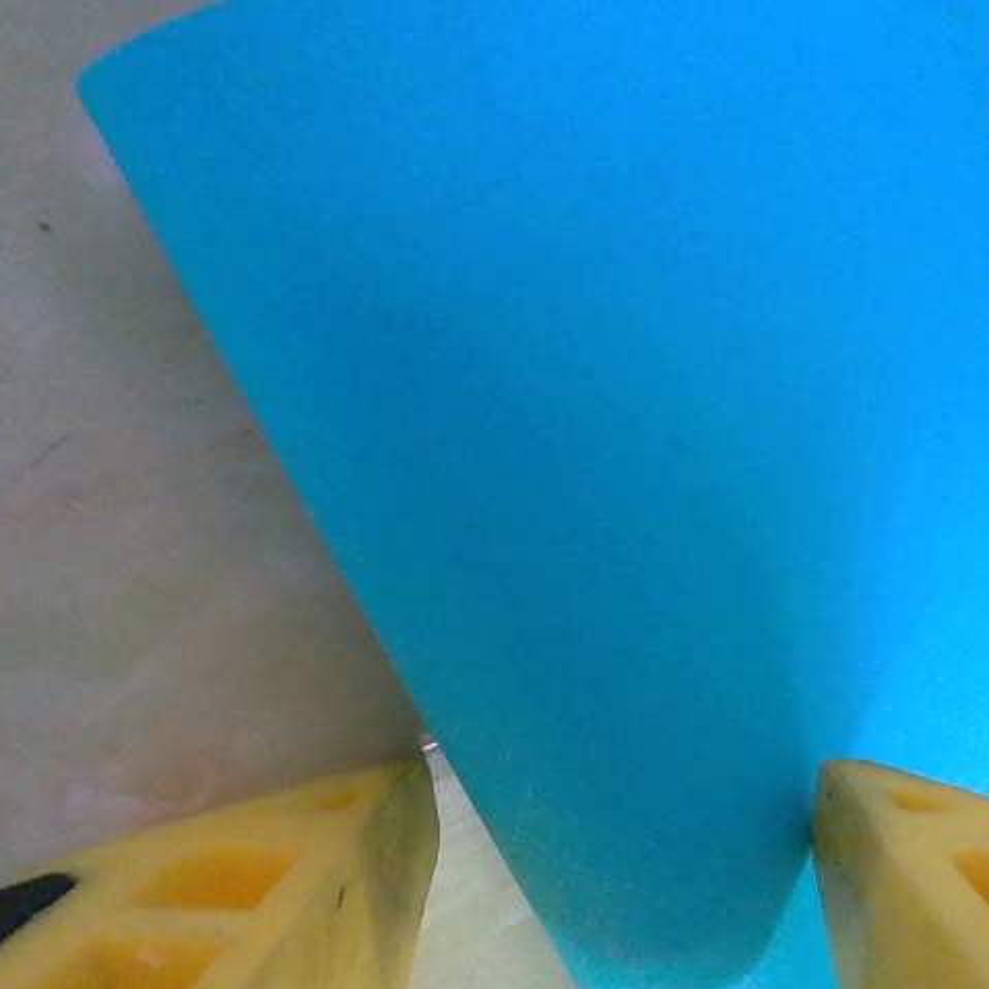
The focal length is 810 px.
The paper at pixel (632, 413) lies ahead of the gripper tips, along the gripper axis, by 1.1 centimetres.
To be aimed dead at the paper at pixel (632, 413), I should move in my camera view up.
The lateral shift required before the jaws line up with the paper at pixel (632, 413) is 0.1 centimetres to the right.
